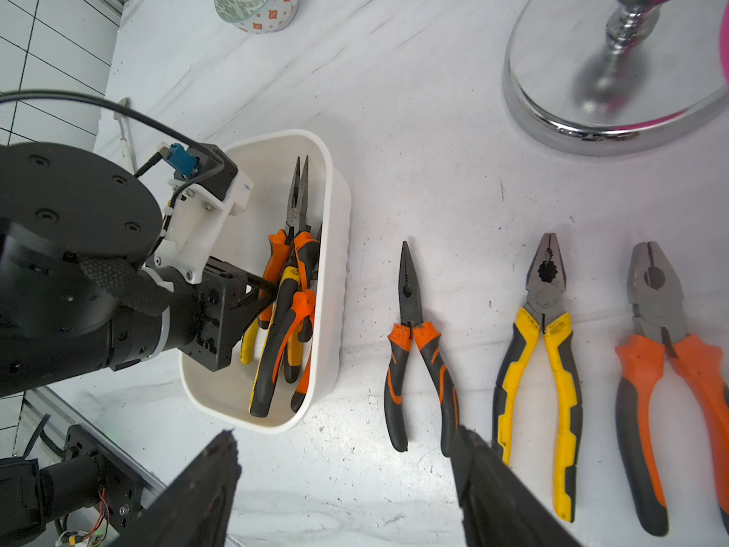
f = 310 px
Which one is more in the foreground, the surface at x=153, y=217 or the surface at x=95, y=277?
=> Measured from the camera, the closer of the surface at x=153, y=217 and the surface at x=95, y=277 is the surface at x=95, y=277.
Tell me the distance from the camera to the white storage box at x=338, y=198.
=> The range from the camera to the white storage box at x=338, y=198 is 26.2 cm.
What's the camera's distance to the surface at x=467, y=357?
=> The distance between the lens and the surface at x=467, y=357 is 25.2 cm.
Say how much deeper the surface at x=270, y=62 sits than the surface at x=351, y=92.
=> The difference in camera distance, the surface at x=270, y=62 minus the surface at x=351, y=92, is 5.8 cm.
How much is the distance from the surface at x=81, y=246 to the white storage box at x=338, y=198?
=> The surface at x=81, y=246 and the white storage box at x=338, y=198 sit about 17.7 cm from each other.
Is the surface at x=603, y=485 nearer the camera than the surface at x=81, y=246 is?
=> No
